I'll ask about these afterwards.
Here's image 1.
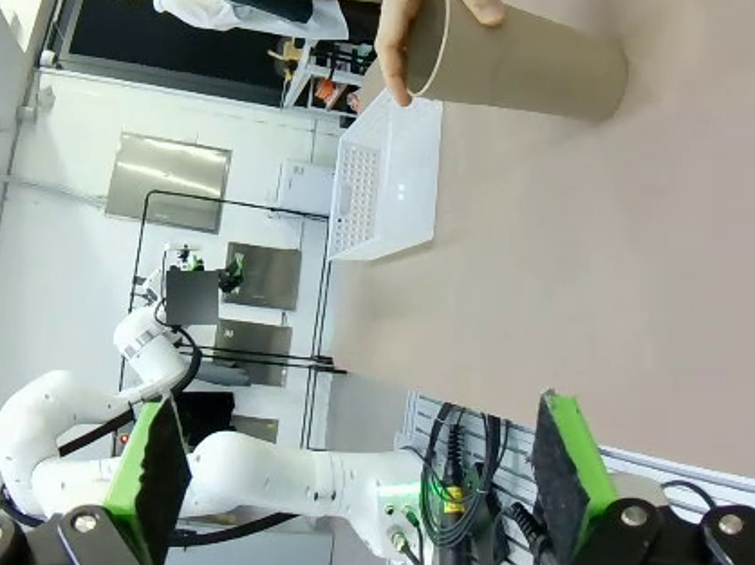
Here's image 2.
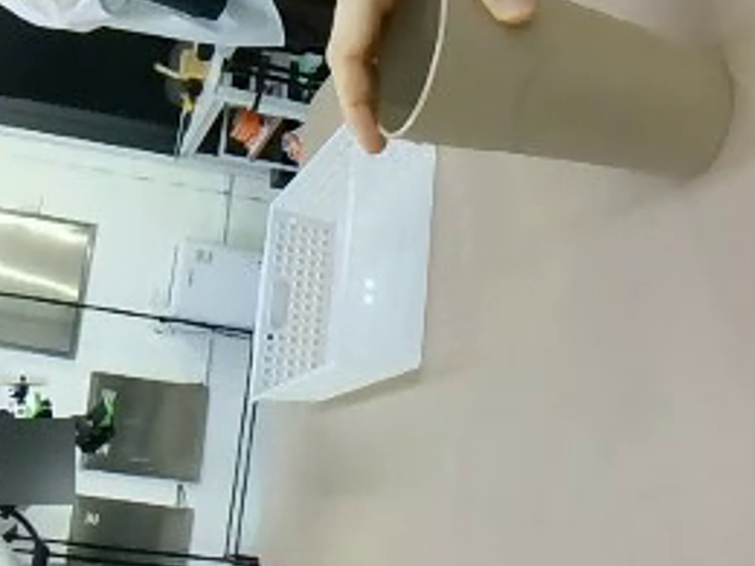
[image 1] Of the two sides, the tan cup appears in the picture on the right.
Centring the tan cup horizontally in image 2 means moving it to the left.
